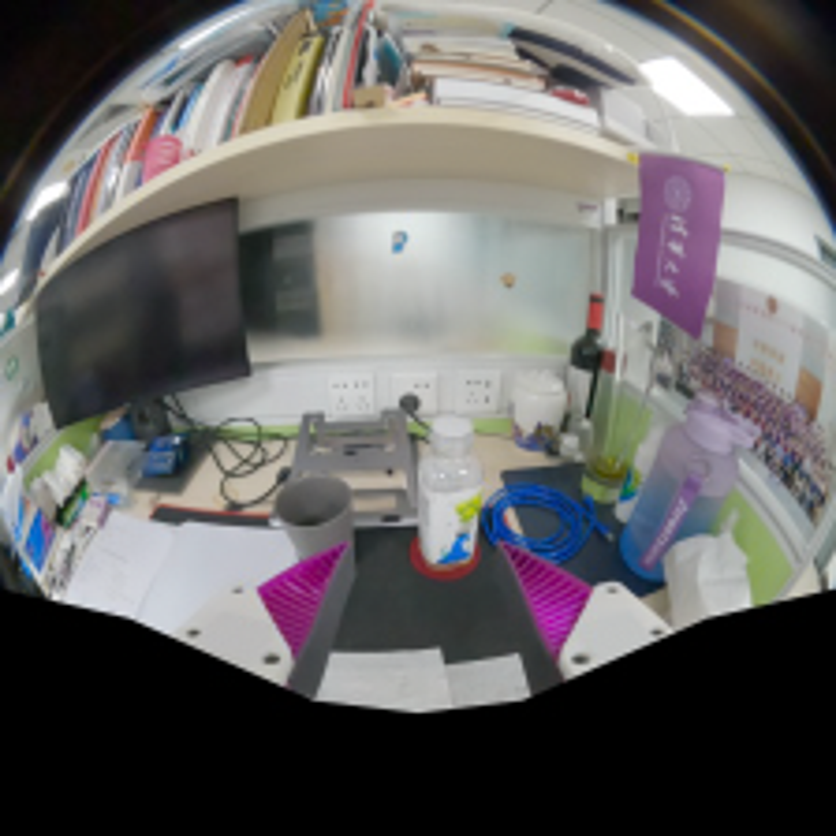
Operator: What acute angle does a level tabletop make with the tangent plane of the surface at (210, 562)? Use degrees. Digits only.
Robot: 0
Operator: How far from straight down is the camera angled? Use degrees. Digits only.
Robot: 62
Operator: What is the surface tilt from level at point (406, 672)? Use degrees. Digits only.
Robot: 1
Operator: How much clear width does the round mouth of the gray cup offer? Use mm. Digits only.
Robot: 77
